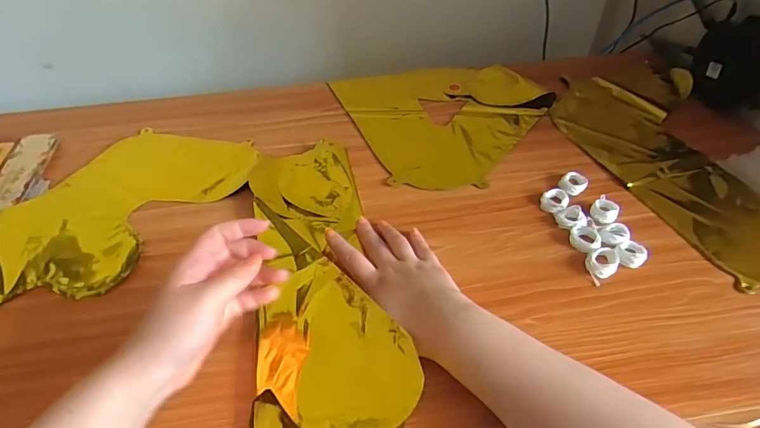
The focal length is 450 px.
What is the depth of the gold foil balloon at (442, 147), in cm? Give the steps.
Opposite edges: (340, 104), (555, 95)
Actual span ≈ 30.7 cm
Span in the image = √((555 - 340)² + (104 - 95)²) = 215 px
Distance from the camera = focal length × actual span / span in the image = 450 × 30.7 / 215 = 64.3 cm
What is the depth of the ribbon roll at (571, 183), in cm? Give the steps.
Opposite edges: (562, 176), (583, 191)
Actual span ≈ 3.1 cm
Span in the image = √((583 - 562)² + (191 - 176)²) = 26 px
Distance from the camera = focal length × actual span / span in the image = 450 × 3.1 / 26 = 53.7 cm
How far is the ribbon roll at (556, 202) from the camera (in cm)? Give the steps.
Opposite edges: (540, 200), (569, 200)
Actual span ≈ 3.4 cm
Span in the image = 569 - 540 = 29 px
Distance from the camera = focal length × actual span / span in the image = 450 × 3.4 / 29 = 52.8 cm
